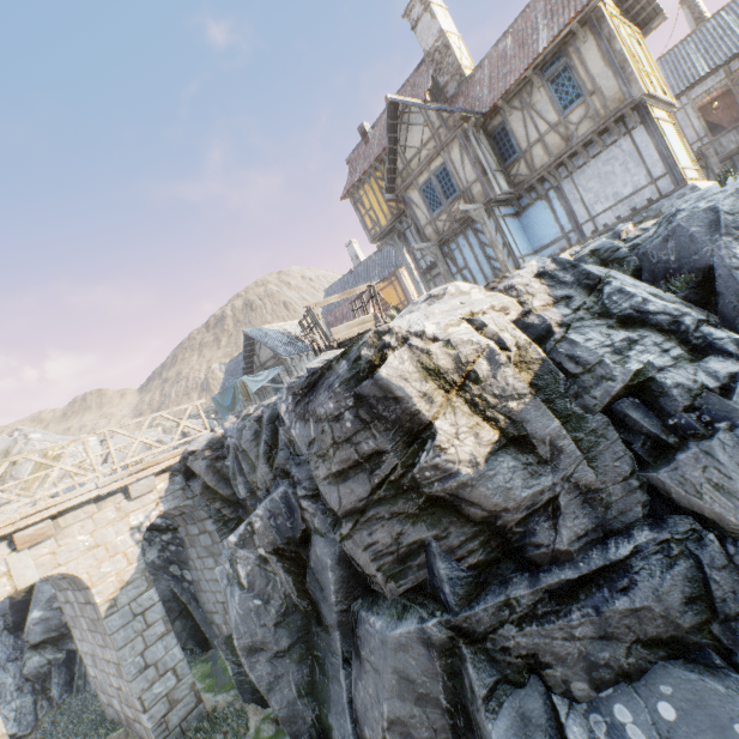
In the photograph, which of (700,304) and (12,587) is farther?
(12,587)

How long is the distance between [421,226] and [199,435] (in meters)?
12.6

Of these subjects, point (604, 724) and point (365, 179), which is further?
point (365, 179)

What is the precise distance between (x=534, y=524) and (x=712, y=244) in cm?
585

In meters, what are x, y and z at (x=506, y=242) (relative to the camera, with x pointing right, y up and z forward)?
(5.26, 4.88, 14.82)

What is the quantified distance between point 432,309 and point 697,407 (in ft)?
13.3

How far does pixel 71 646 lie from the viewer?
16176 millimetres

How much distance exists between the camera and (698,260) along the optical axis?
702cm

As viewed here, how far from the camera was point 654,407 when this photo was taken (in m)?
5.63

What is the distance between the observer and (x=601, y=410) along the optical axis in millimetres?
5786

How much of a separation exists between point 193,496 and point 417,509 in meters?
7.49

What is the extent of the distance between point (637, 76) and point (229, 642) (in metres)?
19.6

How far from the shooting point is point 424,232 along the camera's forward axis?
17.3 metres

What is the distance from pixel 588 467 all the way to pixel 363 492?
11.5ft

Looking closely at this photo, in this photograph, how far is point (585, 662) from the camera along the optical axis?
17.8 feet

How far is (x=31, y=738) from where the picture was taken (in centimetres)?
1281

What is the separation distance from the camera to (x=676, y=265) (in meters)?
7.50

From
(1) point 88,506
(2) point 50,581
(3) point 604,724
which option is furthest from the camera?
(2) point 50,581

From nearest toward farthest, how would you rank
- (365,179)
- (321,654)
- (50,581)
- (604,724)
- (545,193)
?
(604,724)
(321,654)
(50,581)
(545,193)
(365,179)

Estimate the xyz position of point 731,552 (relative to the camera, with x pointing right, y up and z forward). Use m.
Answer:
(4.78, -2.43, 5.05)

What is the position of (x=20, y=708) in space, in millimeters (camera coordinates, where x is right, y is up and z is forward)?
(-13608, -13239, 14826)

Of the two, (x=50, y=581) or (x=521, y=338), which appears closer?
(x=521, y=338)

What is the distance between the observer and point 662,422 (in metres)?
5.56
